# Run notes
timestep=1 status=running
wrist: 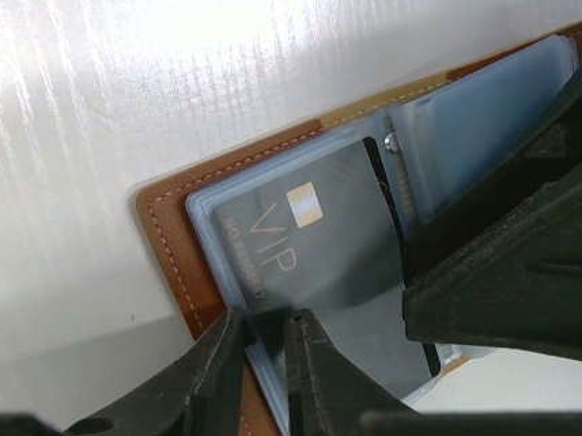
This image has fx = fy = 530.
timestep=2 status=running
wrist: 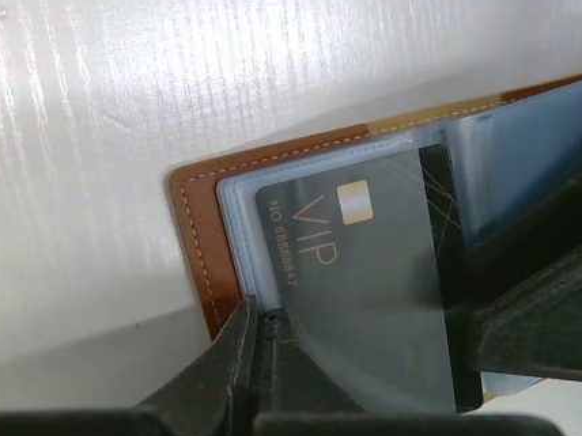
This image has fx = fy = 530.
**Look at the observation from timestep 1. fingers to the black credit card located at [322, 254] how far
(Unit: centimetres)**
2.5

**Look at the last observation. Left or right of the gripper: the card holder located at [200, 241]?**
left

